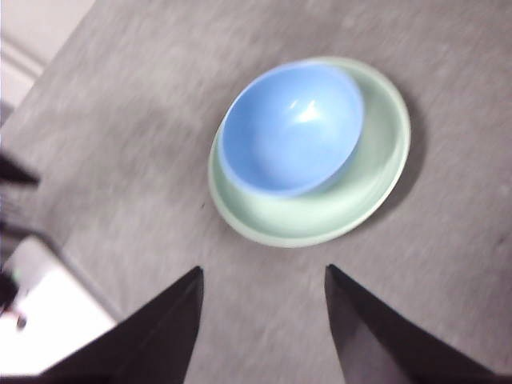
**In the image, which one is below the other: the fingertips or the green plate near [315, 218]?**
The fingertips appear below the green plate near [315, 218] in the image.

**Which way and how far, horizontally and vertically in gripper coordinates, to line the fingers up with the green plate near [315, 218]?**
The gripper should go 4.9 cm right and 7.2 cm down.

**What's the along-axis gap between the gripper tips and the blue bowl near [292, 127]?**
About 27.0 cm.

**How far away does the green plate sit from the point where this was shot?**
33.2 cm from the camera.

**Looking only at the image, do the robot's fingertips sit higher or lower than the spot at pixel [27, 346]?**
In the image, the robot's fingertips appear higher than the spot at pixel [27, 346].

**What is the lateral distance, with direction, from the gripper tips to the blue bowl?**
3.1 cm right or so.

